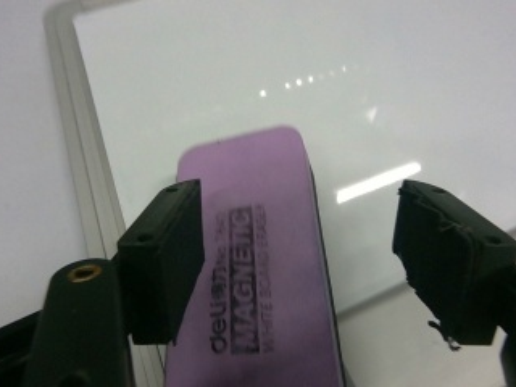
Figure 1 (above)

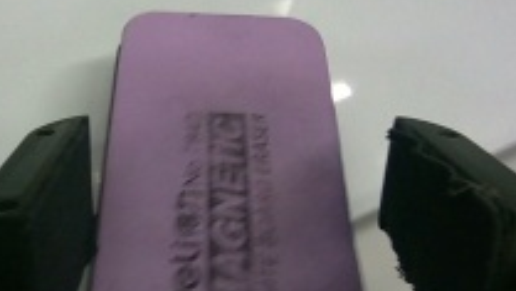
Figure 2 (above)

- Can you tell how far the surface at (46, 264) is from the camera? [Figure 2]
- 0.072 m
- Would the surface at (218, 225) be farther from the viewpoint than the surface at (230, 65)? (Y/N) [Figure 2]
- N
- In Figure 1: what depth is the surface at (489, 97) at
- 0.187 m
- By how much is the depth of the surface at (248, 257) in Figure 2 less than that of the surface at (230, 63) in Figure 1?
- 0.113 m
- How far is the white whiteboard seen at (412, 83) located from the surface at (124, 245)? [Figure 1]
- 0.184 m
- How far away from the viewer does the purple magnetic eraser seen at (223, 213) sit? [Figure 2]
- 0.097 m
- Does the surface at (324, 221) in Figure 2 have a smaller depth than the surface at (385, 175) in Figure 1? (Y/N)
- Y
